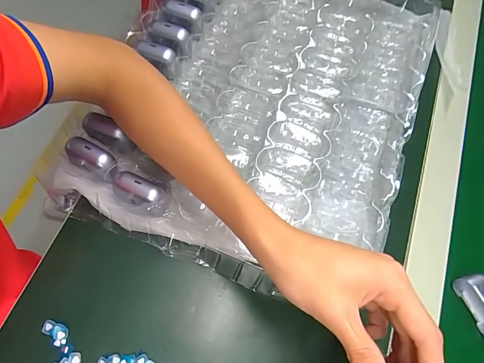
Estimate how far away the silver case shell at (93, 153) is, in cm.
34.5
